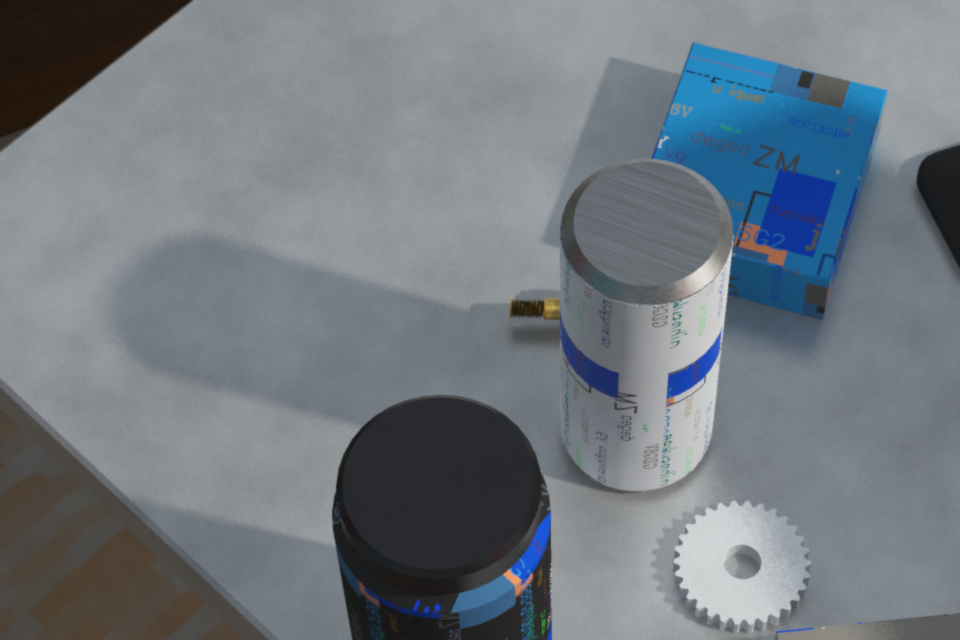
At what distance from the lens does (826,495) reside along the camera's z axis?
88.0cm

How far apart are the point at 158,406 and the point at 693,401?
19.7 centimetres

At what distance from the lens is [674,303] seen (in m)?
0.772

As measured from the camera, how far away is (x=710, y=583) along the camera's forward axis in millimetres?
857

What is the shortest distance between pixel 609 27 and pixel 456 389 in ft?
0.554

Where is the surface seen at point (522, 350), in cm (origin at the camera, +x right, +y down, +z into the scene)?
(1.5, 1.1, 91.3)

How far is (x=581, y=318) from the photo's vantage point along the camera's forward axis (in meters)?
0.796

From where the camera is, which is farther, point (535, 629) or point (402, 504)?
point (535, 629)

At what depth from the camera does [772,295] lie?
91.2 cm

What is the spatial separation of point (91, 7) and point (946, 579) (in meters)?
1.300

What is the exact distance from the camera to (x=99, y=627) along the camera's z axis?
1.771 m

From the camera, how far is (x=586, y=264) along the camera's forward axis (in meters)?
0.774

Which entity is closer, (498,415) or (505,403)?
(498,415)

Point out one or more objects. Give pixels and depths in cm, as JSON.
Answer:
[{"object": "can", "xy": [641, 321], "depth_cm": 77.9}, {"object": "box", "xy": [776, 167], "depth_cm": 91.6}]

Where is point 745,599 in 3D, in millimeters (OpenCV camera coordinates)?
(89, 93, 854)

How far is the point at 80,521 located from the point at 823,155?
1.004 m

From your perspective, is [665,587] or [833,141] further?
[833,141]

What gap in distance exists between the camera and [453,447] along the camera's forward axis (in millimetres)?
741
